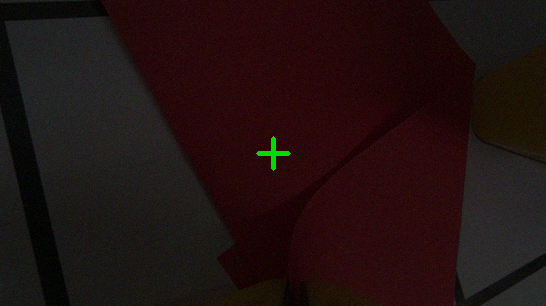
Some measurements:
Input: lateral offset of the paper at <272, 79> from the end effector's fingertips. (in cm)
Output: 0.6 cm left.
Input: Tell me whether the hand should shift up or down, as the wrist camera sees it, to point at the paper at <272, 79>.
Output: Up.
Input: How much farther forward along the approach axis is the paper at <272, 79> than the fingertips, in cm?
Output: About 3.3 cm.
